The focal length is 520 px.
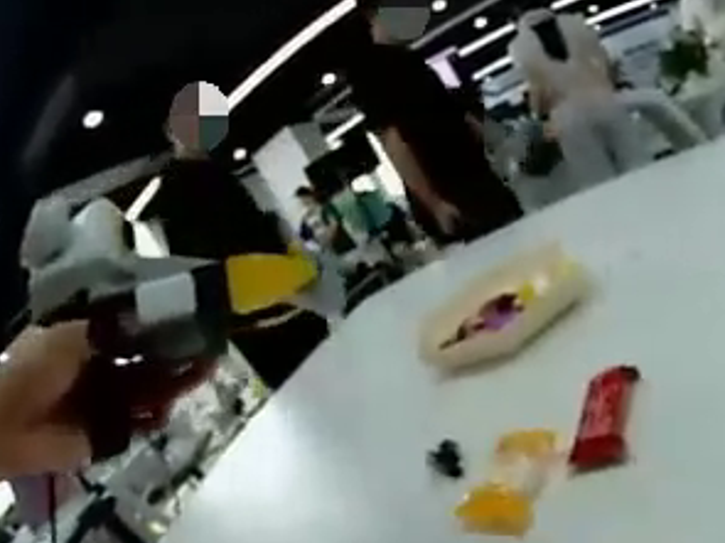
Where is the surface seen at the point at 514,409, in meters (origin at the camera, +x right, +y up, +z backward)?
(0.114, -0.103, -0.369)

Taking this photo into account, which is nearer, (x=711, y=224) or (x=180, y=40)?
(x=711, y=224)

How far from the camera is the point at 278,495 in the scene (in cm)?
51.6

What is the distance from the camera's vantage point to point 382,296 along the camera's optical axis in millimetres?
1290

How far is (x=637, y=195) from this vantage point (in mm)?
772

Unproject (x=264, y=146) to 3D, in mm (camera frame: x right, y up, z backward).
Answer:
(-1203, 1475, -5939)

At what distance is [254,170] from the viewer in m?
5.996

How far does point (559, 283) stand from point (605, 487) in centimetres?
27.3

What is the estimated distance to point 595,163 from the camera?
2.225 metres

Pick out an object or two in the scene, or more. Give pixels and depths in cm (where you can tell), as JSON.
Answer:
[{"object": "yellow snack", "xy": [505, 482], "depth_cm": 26.5}, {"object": "tray", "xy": [549, 273]}, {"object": "red bar", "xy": [605, 416], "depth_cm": 26.4}]

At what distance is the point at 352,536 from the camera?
0.344 metres

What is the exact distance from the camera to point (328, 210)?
4.222 meters

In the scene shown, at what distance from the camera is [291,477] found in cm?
53.7

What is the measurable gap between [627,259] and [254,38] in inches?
172.70

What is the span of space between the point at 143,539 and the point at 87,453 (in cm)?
83.2

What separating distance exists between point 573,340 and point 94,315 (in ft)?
1.200

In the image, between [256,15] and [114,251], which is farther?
[256,15]

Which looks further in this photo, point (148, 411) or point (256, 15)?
point (256, 15)
